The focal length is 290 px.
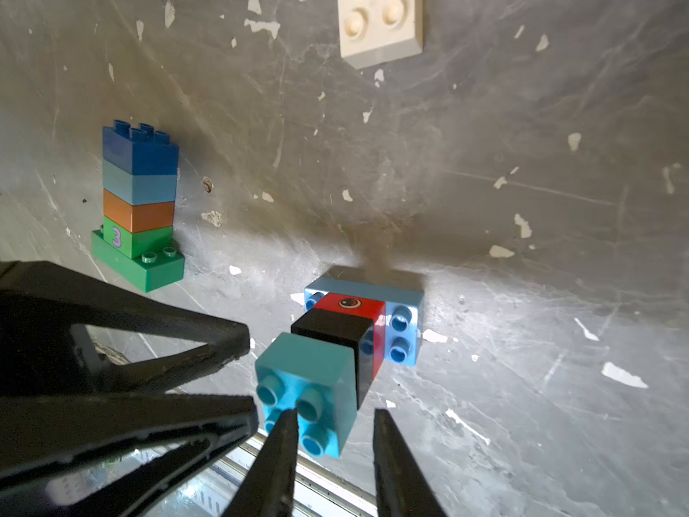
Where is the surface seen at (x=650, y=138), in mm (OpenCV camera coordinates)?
(115, -42, 116)

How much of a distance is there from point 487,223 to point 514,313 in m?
0.043

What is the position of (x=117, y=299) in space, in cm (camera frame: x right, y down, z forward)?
(-8.2, 1.4, 10.0)

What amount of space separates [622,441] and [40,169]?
485 mm

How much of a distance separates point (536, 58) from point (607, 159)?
0.154 ft

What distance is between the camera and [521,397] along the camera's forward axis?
0.510 ft

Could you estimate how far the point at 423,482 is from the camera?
6.6 centimetres

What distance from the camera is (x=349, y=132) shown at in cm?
15.5

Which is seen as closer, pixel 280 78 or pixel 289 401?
pixel 289 401

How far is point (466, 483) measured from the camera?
0.179m

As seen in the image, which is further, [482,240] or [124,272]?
[124,272]

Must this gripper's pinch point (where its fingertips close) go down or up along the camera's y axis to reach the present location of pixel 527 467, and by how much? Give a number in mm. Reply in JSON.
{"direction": "down", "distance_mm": 55}

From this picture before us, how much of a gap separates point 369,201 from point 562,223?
8.7cm

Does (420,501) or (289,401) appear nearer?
(420,501)

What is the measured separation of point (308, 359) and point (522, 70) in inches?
5.42

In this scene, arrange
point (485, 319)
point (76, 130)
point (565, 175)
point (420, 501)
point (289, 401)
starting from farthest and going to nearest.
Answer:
point (76, 130), point (485, 319), point (565, 175), point (289, 401), point (420, 501)

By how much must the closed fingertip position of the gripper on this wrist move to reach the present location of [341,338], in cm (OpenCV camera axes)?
(0.3, -2.2, 1.9)

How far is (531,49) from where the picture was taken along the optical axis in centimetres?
12.2

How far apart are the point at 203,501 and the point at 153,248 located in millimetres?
256

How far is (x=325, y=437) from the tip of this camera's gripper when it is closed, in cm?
0.6

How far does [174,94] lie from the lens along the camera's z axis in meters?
0.192

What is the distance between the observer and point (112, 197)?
190 millimetres

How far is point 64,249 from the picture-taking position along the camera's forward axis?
0.964 feet

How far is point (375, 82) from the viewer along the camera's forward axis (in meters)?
0.145

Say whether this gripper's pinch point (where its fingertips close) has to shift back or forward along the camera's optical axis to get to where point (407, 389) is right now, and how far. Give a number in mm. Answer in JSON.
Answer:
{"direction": "forward", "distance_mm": 84}

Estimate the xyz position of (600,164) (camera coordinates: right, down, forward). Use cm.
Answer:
(10.2, -3.5, 12.3)

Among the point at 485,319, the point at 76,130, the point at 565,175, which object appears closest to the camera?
the point at 565,175
